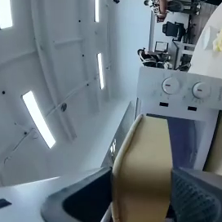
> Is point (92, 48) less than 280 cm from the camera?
No.
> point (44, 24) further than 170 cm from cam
Yes.
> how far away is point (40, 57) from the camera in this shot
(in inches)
That's 98.0 in.
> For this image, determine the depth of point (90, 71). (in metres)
Its depth is about 4.349 m.
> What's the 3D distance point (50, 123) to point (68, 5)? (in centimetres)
That's roughly 313.7 cm.
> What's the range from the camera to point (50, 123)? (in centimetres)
Point (50, 123) sits about 321.8 cm away.
